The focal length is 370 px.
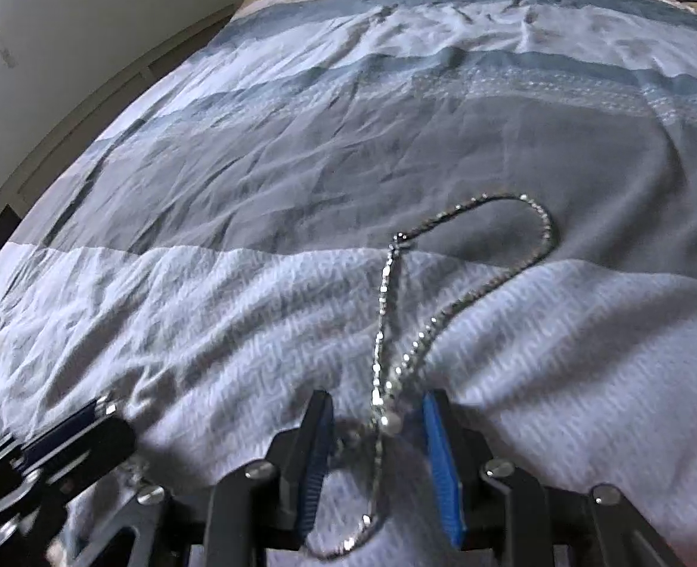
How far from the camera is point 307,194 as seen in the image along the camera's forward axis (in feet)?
0.660

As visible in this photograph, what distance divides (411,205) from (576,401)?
0.374 feet

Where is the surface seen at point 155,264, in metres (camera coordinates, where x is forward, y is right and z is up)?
(0.217, -0.127, 0.014)

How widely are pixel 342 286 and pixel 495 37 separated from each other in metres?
0.341

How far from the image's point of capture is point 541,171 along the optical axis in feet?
0.528

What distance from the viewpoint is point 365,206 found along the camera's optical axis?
0.180 m

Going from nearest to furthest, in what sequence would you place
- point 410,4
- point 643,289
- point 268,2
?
point 643,289 < point 410,4 < point 268,2

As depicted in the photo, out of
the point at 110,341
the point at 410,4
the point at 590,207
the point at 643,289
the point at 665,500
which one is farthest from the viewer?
the point at 410,4

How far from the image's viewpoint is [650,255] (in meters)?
0.114

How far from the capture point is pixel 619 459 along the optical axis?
0.081 metres

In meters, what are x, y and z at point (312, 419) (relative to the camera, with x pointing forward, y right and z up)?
(0.101, -0.011, -0.039)

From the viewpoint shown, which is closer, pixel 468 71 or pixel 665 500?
pixel 665 500

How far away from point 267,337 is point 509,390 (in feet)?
0.320

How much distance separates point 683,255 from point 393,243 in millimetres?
133

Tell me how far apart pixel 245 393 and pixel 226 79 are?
50.7 centimetres

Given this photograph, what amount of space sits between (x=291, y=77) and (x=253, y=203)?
230 millimetres

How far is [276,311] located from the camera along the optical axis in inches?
6.18

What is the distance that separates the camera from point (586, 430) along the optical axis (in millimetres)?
91

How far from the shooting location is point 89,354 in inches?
7.37

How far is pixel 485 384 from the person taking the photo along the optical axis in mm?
111

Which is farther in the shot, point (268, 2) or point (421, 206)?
point (268, 2)

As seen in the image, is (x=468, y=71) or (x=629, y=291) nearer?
(x=629, y=291)

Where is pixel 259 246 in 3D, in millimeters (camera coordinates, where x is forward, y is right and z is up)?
(188, -47, 20)
